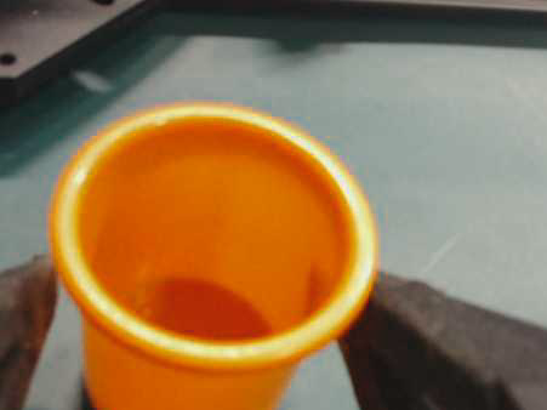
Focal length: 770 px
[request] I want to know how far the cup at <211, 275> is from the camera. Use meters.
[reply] 0.180
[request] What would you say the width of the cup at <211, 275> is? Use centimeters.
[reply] 5.5
